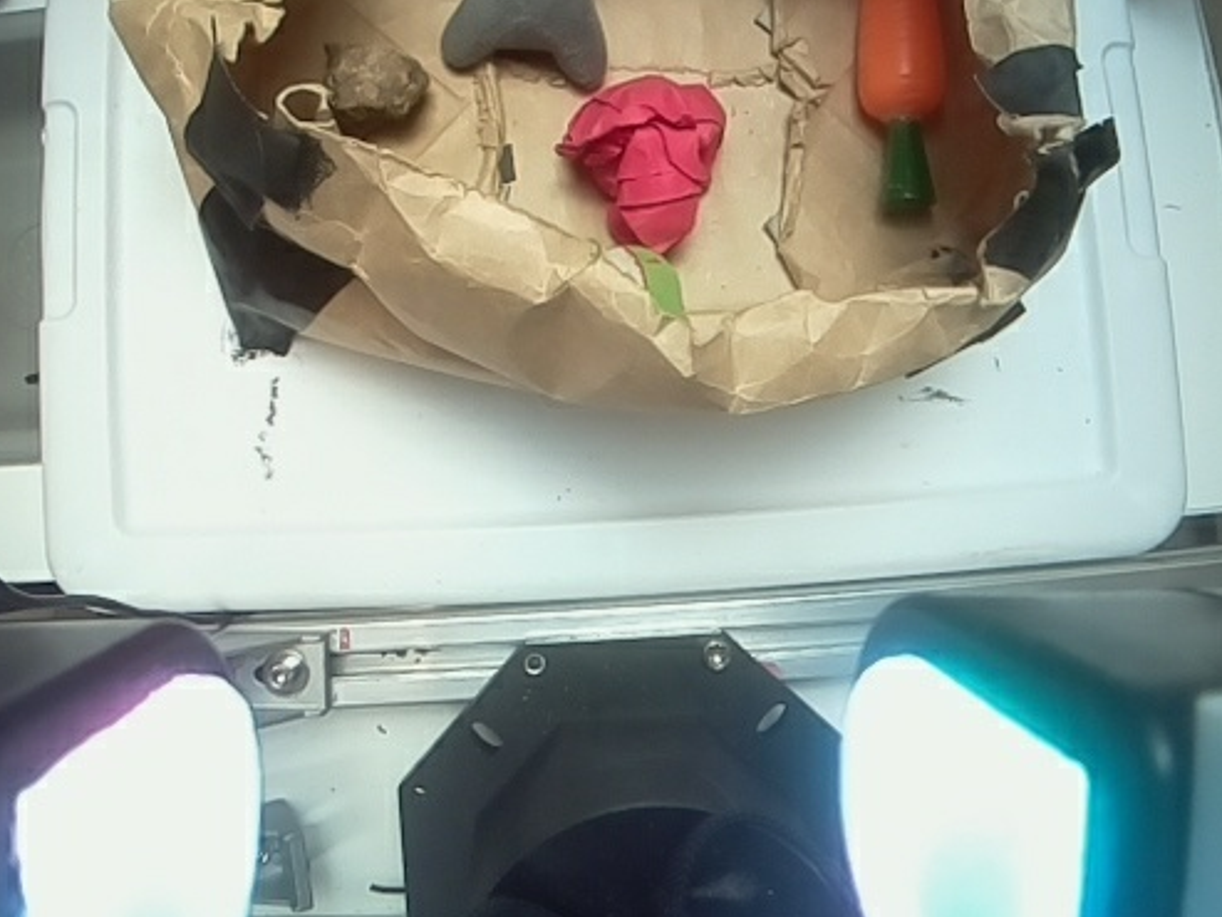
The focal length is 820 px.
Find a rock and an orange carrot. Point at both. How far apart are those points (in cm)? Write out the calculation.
Rock: pixel (378, 85), depth ≈ 27.9 cm
Orange carrot: pixel (901, 73), depth ≈ 27.3 cm
Difference in the image plane ≈ 17.9 cm
Depth difference = 27.9 - 27.3 = 0.6 cm
Total distance = √(difference in the image plane² + depth difference²) = √(17.9² + 0.6²) = 17.9 cm
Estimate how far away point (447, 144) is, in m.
0.294
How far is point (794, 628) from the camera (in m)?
0.283
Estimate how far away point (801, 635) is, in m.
0.283
